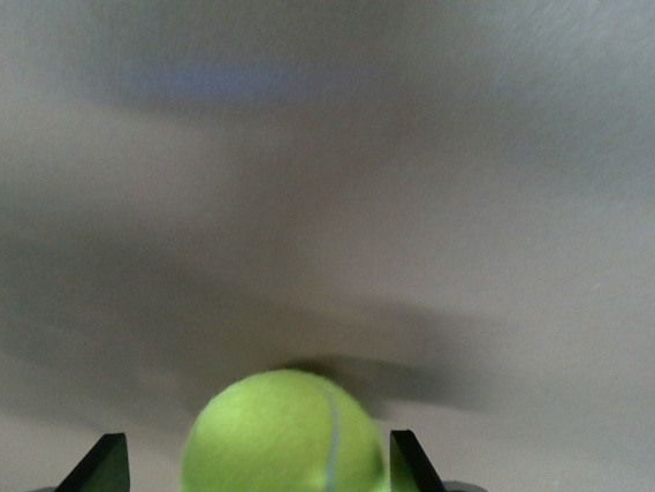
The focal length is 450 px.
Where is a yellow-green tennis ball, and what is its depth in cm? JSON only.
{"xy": [282, 475], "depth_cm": 12.1}
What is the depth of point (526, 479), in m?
0.170
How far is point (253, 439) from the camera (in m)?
0.126
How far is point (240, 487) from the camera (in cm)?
12.2
